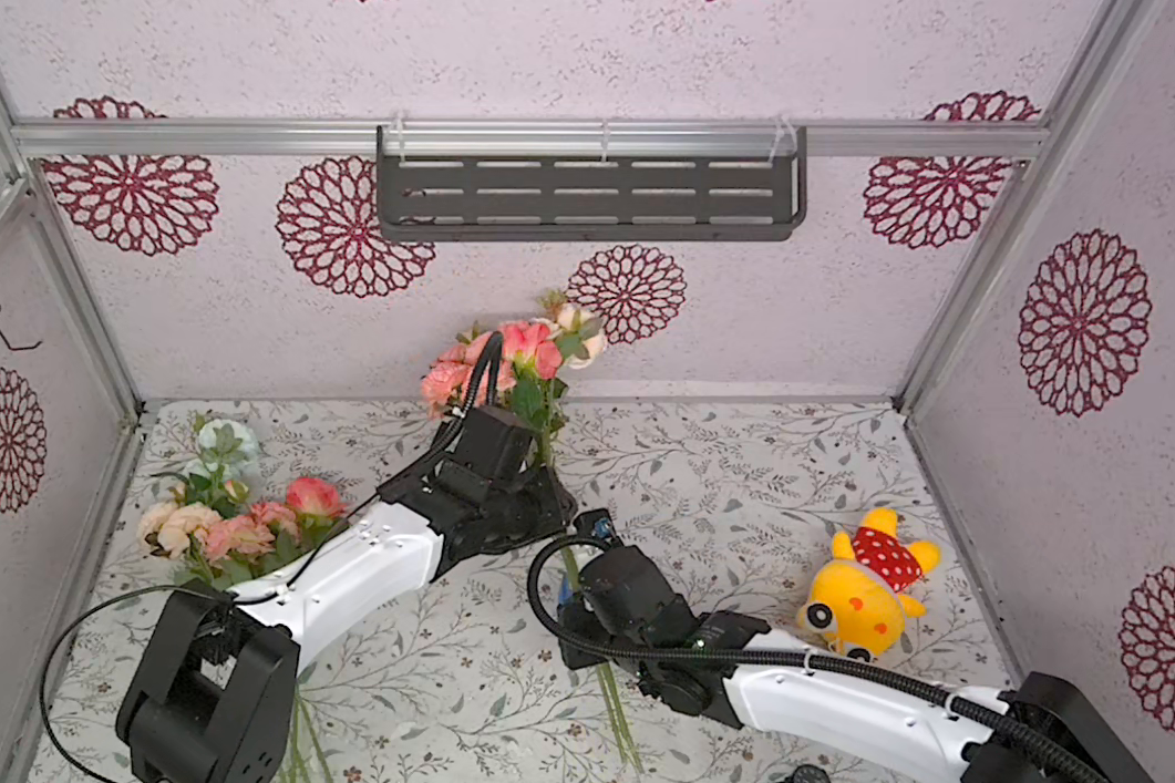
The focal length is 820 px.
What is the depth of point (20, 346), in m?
0.90
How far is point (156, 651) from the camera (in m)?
0.52
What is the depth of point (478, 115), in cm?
94.5
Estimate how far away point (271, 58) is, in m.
0.89
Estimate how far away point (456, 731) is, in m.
0.92
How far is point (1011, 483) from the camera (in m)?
1.08
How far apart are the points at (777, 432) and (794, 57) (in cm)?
50.7
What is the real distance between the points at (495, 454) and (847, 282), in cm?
69.1
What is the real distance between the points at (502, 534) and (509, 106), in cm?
50.1
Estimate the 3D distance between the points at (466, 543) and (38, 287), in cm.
72.5
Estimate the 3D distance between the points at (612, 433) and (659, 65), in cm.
48.9
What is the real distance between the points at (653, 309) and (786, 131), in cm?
30.1
